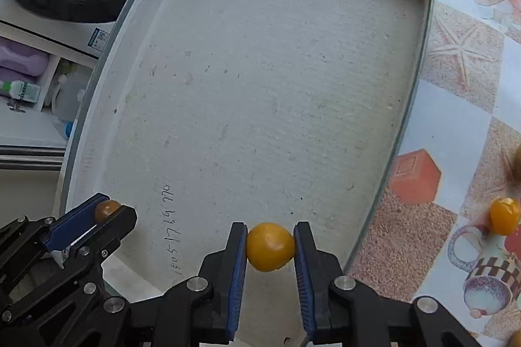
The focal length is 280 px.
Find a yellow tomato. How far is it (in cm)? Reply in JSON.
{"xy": [269, 243], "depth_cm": 10.9}
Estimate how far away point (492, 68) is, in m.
0.125
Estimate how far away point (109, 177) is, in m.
0.207
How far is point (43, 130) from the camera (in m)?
0.604
